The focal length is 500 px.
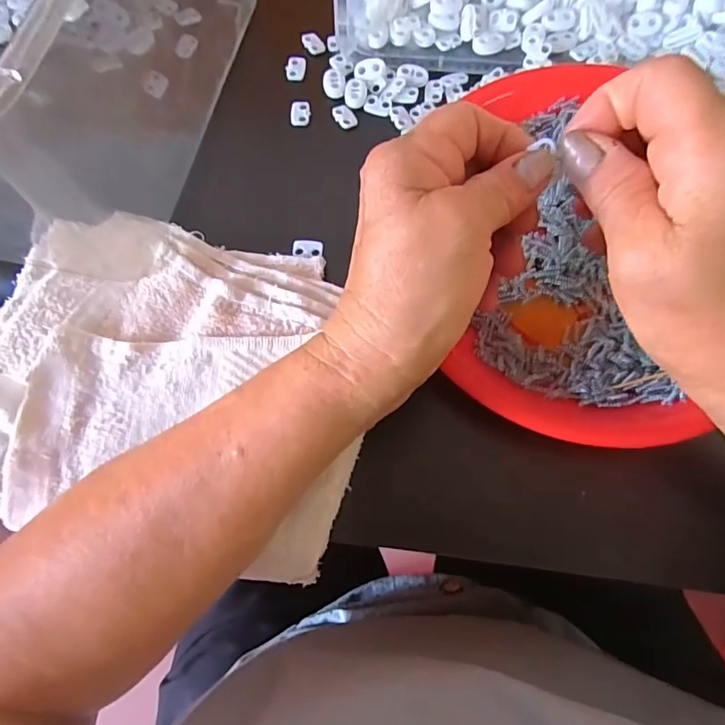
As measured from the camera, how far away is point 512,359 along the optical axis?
274 millimetres

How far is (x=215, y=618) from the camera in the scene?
0.409m

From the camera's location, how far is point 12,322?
0.920 feet

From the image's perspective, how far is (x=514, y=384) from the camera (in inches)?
10.56

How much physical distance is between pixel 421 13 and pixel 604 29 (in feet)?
0.407

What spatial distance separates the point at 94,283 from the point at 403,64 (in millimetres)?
253

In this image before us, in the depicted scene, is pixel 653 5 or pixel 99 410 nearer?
pixel 99 410

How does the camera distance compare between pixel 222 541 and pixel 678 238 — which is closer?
pixel 678 238

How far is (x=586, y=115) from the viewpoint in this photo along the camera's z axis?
197 mm

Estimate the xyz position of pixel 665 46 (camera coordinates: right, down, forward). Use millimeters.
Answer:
(204, -213, 336)

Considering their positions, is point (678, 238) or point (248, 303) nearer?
point (678, 238)

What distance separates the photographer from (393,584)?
42.0 centimetres

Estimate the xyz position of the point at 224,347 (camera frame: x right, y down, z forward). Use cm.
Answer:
(-7.4, -0.8, 26.8)

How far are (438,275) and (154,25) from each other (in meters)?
0.321

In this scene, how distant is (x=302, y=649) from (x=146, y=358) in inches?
7.33

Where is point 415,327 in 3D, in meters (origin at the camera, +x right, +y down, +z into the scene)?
(0.020, -0.013, 0.184)

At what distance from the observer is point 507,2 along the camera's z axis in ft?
1.136

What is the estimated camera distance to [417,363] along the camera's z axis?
0.192 meters

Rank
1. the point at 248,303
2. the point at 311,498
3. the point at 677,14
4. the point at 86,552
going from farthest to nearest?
the point at 677,14, the point at 248,303, the point at 311,498, the point at 86,552

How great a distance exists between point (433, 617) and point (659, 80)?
0.343 metres

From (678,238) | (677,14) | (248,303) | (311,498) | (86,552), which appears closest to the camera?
(678,238)

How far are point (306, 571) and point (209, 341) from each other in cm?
13.0

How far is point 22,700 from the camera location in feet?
0.613
